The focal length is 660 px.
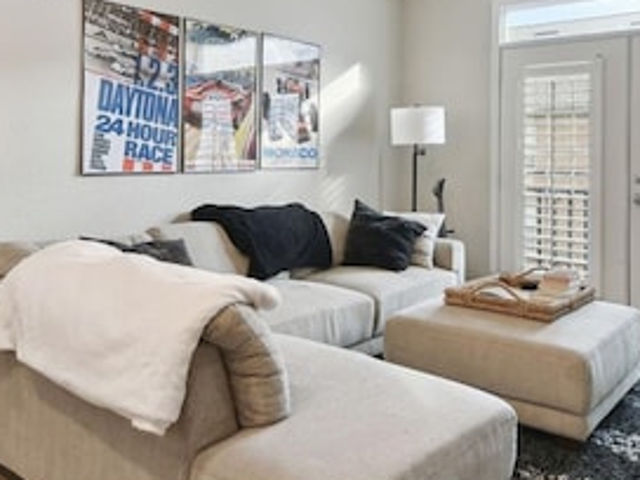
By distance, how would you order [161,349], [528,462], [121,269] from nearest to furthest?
[161,349] → [121,269] → [528,462]

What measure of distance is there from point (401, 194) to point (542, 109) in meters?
1.40

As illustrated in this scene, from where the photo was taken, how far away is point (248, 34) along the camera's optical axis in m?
4.08

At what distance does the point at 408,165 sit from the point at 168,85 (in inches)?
98.2

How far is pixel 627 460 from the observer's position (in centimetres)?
273

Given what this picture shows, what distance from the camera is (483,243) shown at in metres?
5.14

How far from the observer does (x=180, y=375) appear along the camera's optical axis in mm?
1699

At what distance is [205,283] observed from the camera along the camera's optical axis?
185cm

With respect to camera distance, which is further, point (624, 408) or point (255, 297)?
point (624, 408)

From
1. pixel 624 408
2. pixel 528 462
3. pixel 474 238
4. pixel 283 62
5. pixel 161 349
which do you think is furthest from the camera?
pixel 474 238

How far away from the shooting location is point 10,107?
2969 millimetres

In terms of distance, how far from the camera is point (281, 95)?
173 inches

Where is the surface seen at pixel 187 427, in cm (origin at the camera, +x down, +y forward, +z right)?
(47, 177, -34)

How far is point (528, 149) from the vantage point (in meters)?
4.84

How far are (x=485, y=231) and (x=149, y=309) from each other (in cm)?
375

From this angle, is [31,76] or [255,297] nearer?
[255,297]

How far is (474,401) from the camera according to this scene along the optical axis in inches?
82.2

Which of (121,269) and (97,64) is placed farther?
(97,64)

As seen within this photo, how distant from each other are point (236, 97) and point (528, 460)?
2574 millimetres

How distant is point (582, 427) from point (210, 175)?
2392 mm

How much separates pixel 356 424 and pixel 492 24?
390 centimetres

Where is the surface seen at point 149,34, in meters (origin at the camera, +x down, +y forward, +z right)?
(-1.14, 3.50, -0.94)

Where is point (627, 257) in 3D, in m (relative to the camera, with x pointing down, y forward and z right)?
(0.09, 4.46, 2.03)
